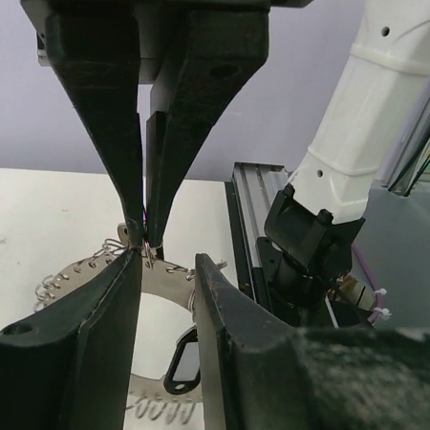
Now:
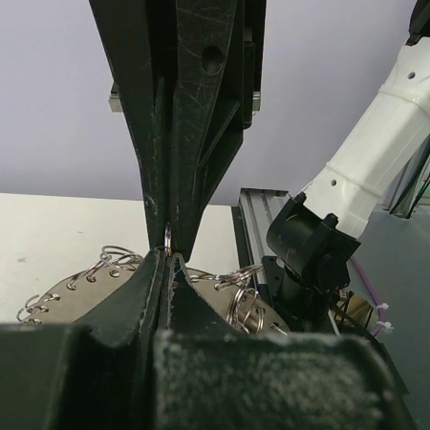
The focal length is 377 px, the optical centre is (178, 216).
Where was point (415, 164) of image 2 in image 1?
[419, 139]
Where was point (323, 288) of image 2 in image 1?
[327, 277]
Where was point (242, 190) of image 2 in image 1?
[236, 164]
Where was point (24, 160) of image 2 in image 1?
[3, 130]
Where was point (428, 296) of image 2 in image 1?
[426, 280]
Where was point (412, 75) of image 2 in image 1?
moved
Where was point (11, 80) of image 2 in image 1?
out of view
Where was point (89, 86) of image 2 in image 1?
hidden
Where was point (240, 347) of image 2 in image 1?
on the gripper
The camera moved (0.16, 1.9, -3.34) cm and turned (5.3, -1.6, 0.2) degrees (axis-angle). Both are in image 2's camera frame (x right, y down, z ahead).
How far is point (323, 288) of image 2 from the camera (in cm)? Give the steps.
In image 1: (327, 277)
Lens distortion: small
Corrected for the turn = (327, 277) rotated by (-5.3, 1.6, -0.2) degrees = (343, 314)
Disparity in y = 314 - 288 = 26 px
Pixels from centre = 314 - 216 = 98 px
Depth = (focal length · move down - pixels from centre · move ahead) / disparity = (377 · 1.9 - 98 · (-3.34)) / 26 = (716.3 - (-327.32)) / 26 = 1043.62 / 26 = 40.1 cm
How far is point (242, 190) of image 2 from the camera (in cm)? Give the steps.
In image 1: (236, 164)
Lens distortion: small
Corrected for the turn = (236, 164) rotated by (-5.3, 1.6, -0.2) degrees = (246, 199)
Disparity in y = 199 - 190 = 9 px, too small to triangulate
Depth by eye ≈ 73.3 cm
